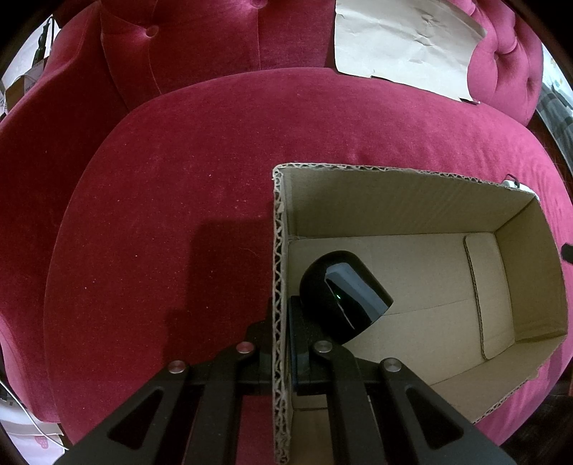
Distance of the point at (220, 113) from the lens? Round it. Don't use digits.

twenty-one centimetres

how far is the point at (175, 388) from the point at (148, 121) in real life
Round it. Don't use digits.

thirty-two centimetres

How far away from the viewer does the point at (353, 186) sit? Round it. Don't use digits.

ten centimetres

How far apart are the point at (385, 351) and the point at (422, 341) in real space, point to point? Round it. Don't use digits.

three centimetres

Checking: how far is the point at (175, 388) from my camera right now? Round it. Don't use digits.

five centimetres

